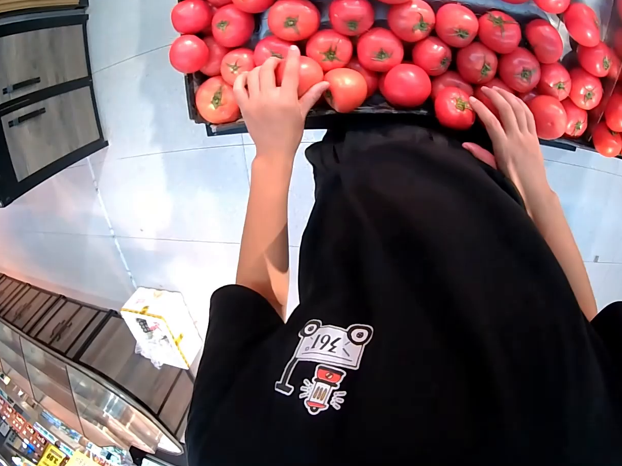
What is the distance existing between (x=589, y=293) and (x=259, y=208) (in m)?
0.52

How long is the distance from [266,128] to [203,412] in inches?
14.00

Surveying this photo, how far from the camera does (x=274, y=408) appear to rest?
21.0 cm

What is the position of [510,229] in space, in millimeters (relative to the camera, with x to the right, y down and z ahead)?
(196, -5, 264)

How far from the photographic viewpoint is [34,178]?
3.602 feet

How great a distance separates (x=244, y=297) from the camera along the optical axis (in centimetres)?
36.7

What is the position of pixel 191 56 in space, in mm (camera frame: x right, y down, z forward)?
(-189, -286, 419)

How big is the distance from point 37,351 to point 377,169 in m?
3.29

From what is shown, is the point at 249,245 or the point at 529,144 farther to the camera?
the point at 249,245

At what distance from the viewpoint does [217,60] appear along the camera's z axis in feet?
1.51

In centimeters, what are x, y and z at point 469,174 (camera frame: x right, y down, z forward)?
(18.2, -6.8, 32.3)

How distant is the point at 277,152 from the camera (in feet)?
1.42

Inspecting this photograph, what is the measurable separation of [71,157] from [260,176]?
1557 millimetres

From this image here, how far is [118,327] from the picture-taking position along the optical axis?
6.578 ft

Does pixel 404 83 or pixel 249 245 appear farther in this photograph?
pixel 249 245

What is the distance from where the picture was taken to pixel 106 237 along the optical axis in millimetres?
1993

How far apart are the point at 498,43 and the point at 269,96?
341 mm

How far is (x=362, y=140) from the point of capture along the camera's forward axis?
1.537 ft

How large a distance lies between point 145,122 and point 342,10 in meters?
1.53

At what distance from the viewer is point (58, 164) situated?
4.112ft
